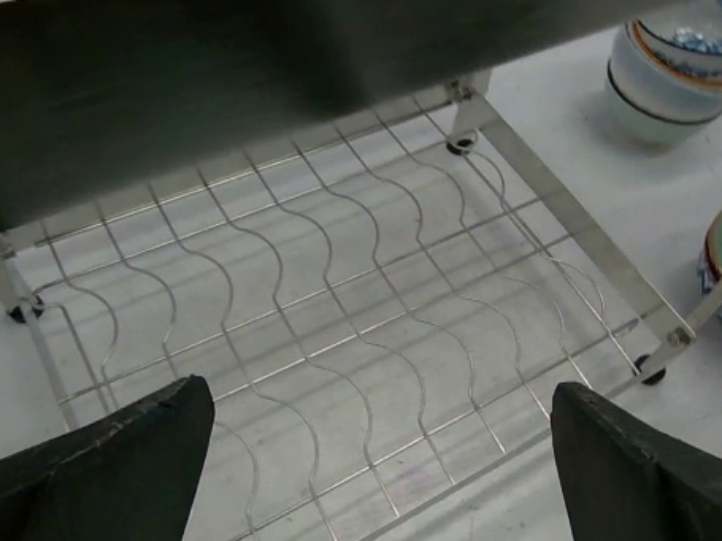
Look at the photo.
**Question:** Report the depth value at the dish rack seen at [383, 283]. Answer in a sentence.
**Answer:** The distance between the lens and the dish rack is 48.7 centimetres.

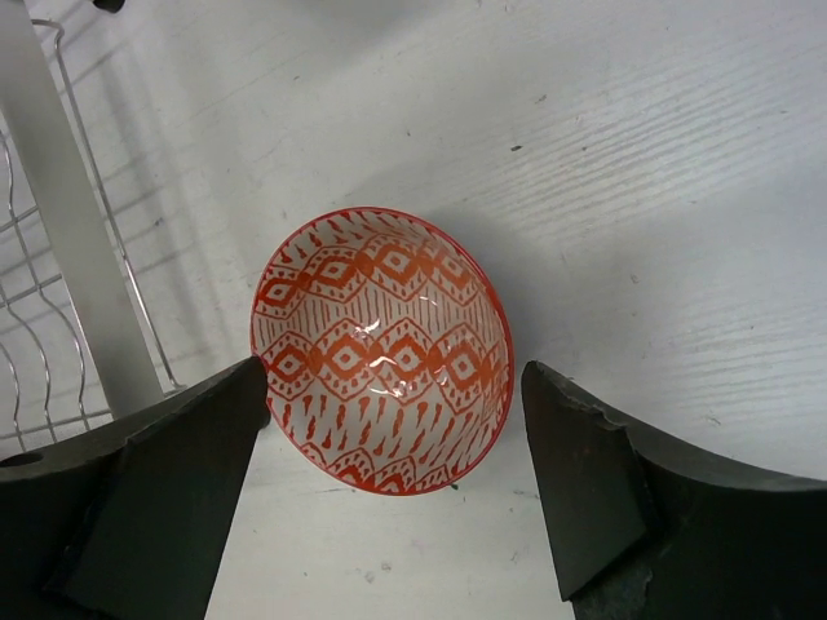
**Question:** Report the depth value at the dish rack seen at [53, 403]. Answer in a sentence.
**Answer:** The distance between the lens and the dish rack is 39.9 centimetres.

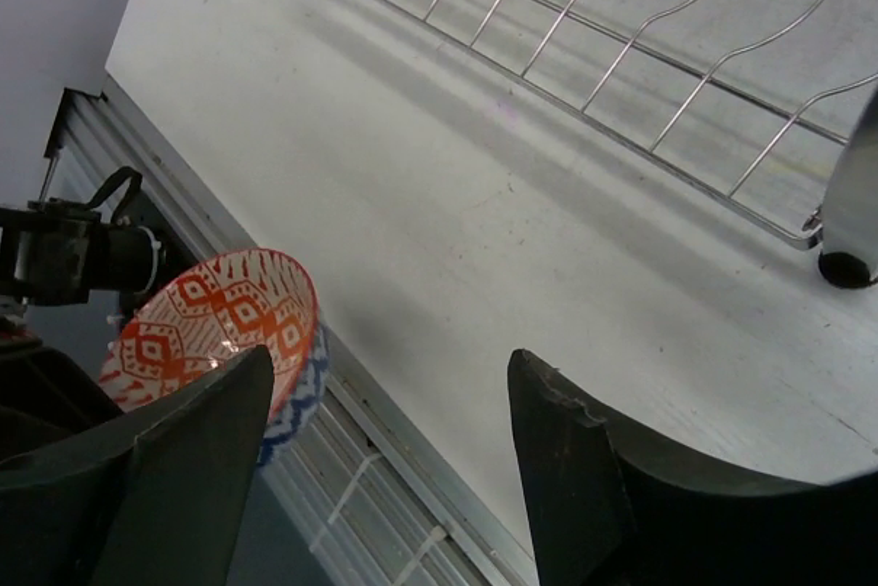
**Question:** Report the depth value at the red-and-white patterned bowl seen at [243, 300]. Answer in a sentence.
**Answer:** The distance between the lens and the red-and-white patterned bowl is 28.5 centimetres.

